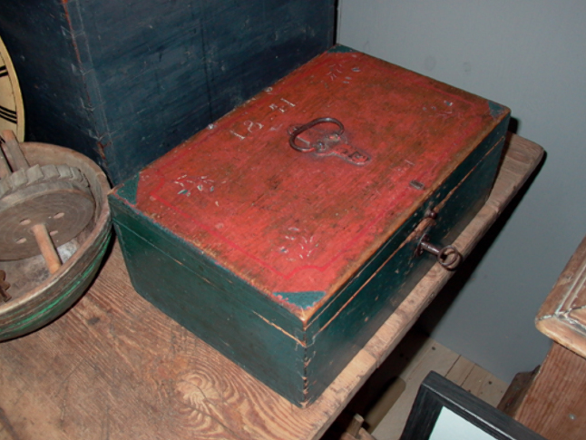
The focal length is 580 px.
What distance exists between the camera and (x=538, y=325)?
2.21ft

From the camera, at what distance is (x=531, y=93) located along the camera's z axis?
1.09 meters

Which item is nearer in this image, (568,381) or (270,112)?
(568,381)

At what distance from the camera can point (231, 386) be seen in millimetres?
796

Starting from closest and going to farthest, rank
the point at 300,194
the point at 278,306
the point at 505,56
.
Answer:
the point at 278,306 < the point at 300,194 < the point at 505,56

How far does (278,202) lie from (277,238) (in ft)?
0.21

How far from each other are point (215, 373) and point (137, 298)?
189 mm

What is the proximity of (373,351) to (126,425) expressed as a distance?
1.15 feet

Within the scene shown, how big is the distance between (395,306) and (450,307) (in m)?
0.75

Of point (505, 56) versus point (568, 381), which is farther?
point (505, 56)

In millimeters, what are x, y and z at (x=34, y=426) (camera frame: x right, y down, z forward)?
(-337, 269, 757)

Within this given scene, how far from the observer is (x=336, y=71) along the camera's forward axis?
1008mm

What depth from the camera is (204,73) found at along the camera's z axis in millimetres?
913

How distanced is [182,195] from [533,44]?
2.25ft

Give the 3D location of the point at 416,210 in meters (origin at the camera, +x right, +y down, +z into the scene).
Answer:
(0.17, -0.01, 0.79)

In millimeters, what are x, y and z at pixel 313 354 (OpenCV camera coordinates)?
(25, 164, 707)

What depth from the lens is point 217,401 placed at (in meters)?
0.78

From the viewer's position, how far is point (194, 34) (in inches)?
33.9

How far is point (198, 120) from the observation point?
952 mm

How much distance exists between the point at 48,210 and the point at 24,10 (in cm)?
26

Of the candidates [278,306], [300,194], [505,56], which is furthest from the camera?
[505,56]

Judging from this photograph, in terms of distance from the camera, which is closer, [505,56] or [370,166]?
[370,166]

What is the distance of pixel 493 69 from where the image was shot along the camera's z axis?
1.11 m
